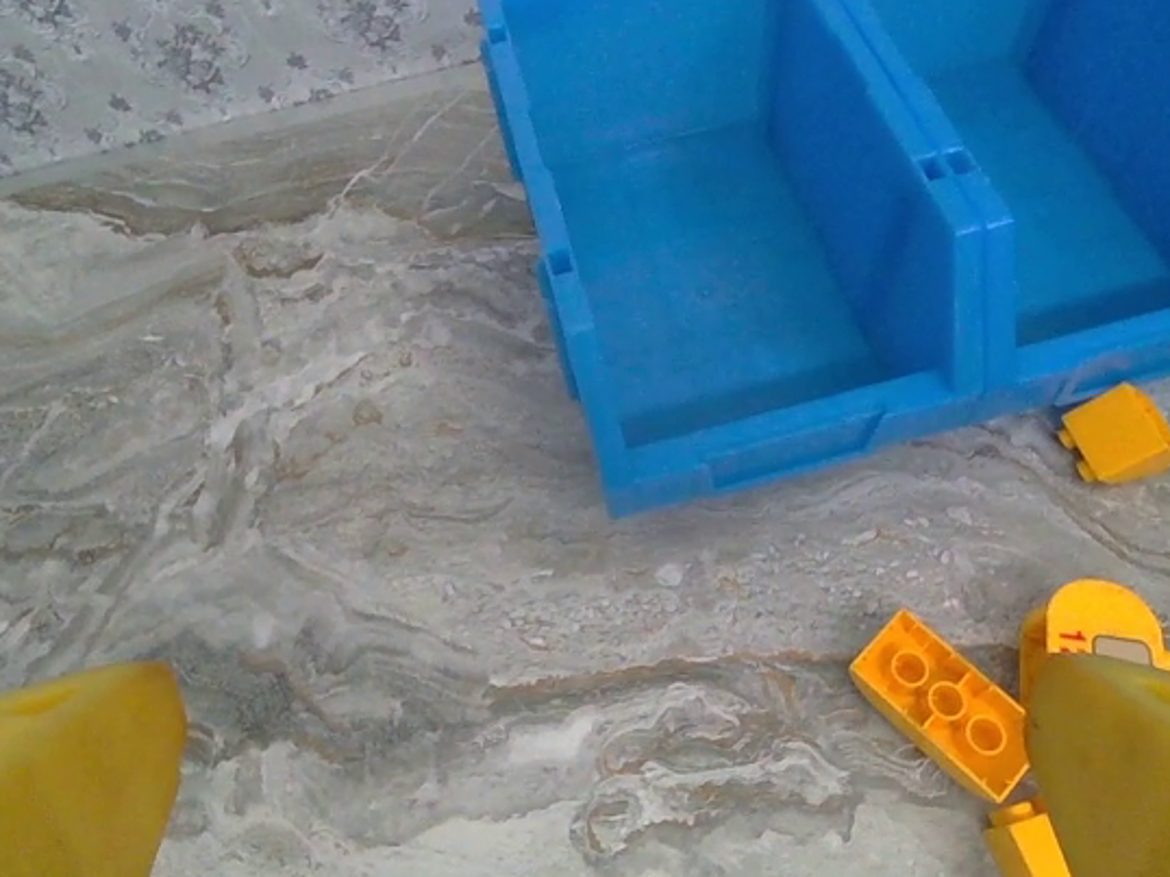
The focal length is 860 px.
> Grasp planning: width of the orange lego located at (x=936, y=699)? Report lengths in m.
approximately 0.034 m
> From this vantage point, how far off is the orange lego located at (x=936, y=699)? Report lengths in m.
approximately 0.311 m
